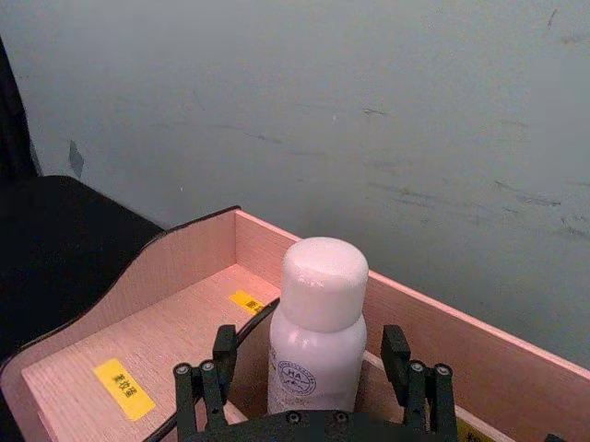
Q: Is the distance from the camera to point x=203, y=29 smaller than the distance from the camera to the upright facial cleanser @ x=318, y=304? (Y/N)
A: N
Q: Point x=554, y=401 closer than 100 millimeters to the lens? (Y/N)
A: N
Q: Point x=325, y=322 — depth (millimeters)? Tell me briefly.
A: From where the picture was taken, point x=325, y=322 is about 143 millimeters away.
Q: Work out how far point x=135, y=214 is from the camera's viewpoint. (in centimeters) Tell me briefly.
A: The distance from the camera to point x=135, y=214 is 60.1 centimeters.
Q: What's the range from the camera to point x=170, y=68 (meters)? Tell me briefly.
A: The z-distance from the camera to point x=170, y=68 is 0.434 meters.
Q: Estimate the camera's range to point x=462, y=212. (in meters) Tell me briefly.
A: From the viewpoint of this photo, point x=462, y=212 is 0.276 meters away.
